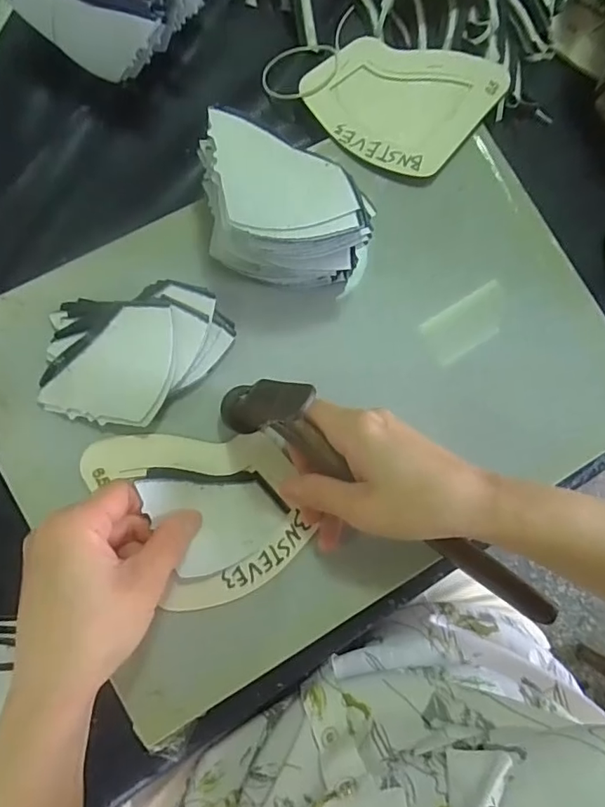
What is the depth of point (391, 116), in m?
0.381
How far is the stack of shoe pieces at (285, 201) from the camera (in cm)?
32.4
